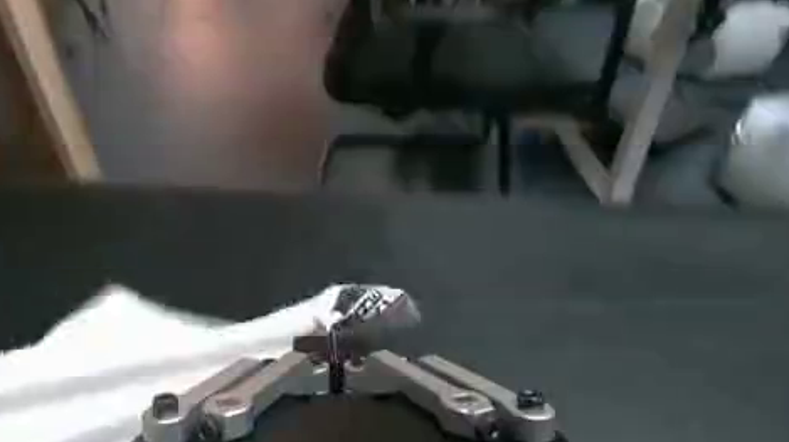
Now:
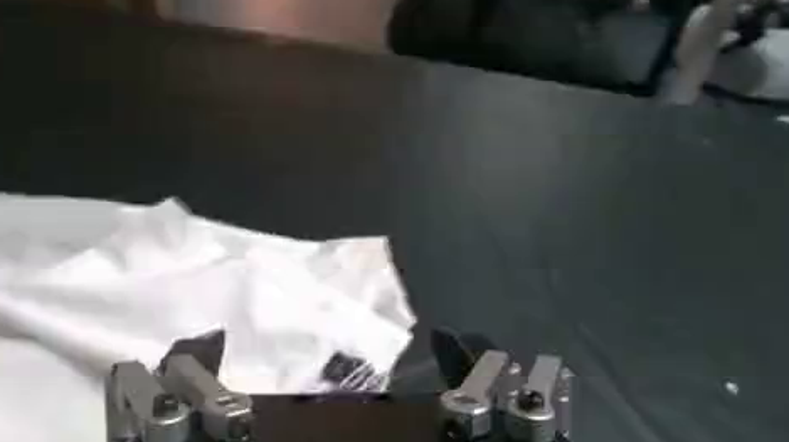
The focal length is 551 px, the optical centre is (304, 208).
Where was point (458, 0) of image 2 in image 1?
[398, 40]
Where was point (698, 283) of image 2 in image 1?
out of view
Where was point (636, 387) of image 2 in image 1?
out of view
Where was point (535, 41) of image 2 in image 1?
[488, 66]
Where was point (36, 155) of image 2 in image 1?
out of view
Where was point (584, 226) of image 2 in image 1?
out of view
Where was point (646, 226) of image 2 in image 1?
out of view
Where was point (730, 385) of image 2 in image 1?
out of view
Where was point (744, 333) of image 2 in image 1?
out of view
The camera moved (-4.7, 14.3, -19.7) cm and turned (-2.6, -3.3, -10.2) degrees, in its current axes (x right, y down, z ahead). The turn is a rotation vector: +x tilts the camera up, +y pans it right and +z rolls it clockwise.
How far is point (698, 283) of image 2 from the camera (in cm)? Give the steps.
Same point in image 1: out of view, so can't triangulate
Depth by eye ≈ 34.9 cm
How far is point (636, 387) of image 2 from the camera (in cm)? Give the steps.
Same point in image 1: out of view, so can't triangulate
Depth by eye ≈ 28.6 cm
